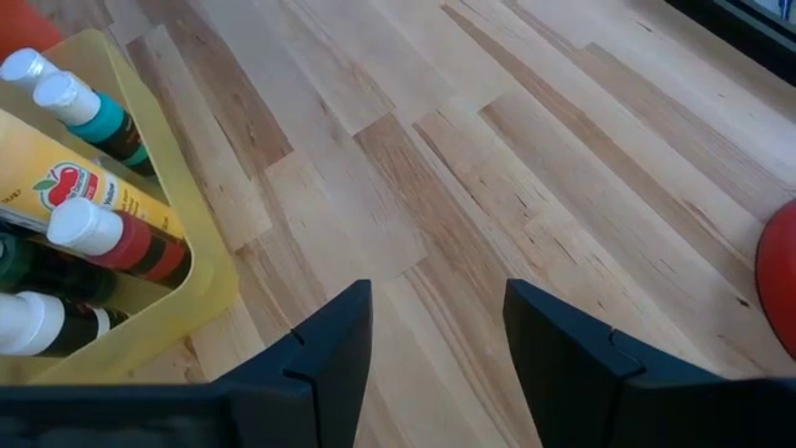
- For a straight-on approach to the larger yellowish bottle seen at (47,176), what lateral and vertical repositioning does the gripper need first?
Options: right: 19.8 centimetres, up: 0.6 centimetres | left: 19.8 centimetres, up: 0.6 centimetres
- left: 19.8 centimetres, up: 0.6 centimetres
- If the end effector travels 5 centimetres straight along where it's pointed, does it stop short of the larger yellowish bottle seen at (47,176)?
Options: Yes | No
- Yes
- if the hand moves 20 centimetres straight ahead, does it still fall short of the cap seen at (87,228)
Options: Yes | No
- No
